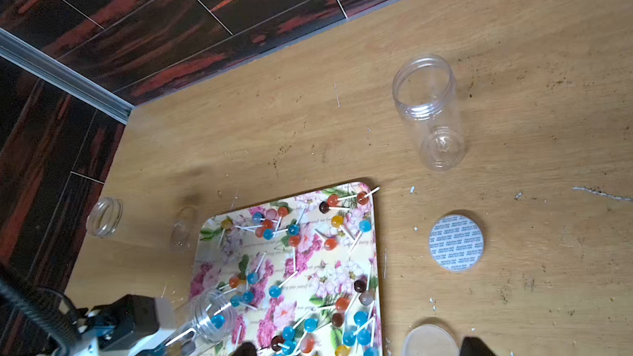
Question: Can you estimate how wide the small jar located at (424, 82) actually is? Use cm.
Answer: Roughly 4.7 centimeters

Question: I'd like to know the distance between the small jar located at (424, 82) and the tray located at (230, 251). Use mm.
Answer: Roughly 346 millimeters

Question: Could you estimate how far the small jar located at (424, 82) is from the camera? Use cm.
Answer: Roughly 24.0 centimeters

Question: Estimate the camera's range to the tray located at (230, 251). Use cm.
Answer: Roughly 41.6 centimeters

